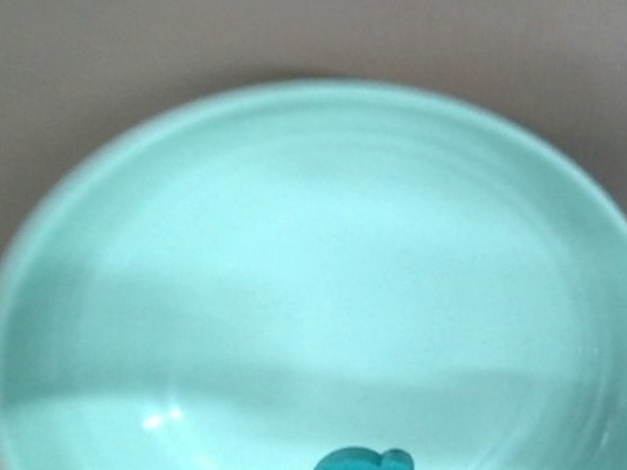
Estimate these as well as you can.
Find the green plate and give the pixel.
332,272
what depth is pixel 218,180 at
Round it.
0.19 metres
